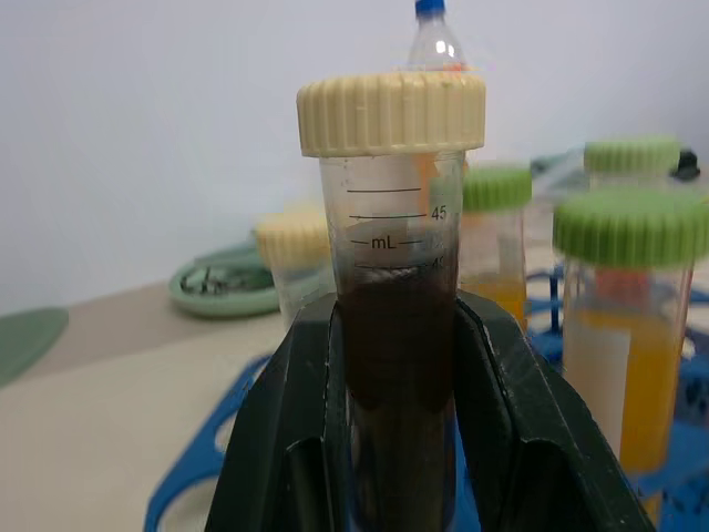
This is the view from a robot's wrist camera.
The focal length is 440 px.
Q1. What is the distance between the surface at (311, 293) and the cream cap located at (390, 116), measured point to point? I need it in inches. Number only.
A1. 3.6

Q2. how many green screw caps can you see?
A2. three green caps

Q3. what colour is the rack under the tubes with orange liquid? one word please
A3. blue

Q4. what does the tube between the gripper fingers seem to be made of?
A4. clear plastic

